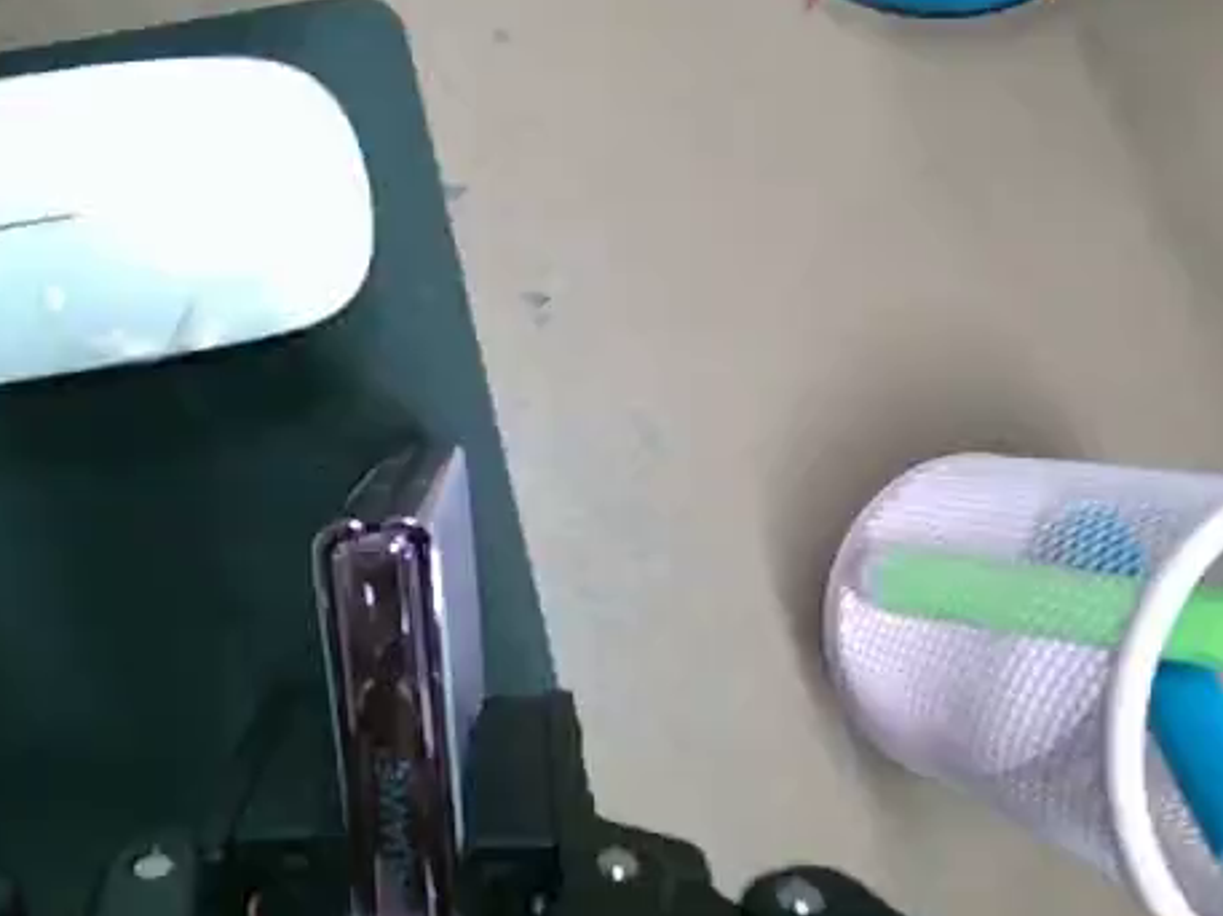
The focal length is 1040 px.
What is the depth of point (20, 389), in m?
0.218
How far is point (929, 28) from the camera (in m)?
0.257
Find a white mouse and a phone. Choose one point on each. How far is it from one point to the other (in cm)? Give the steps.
White mouse: pixel (121, 212), depth ≈ 19.7 cm
Phone: pixel (397, 563), depth ≈ 11.5 cm
Difference across the image ≈ 8.2 cm
Depth difference = 19.7 − 11.5 = 8.2 cm
Distance = √(difference across the image² + depth difference²) = √(8.2² + 8.2²) = 11.6 cm
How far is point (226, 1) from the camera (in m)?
0.226
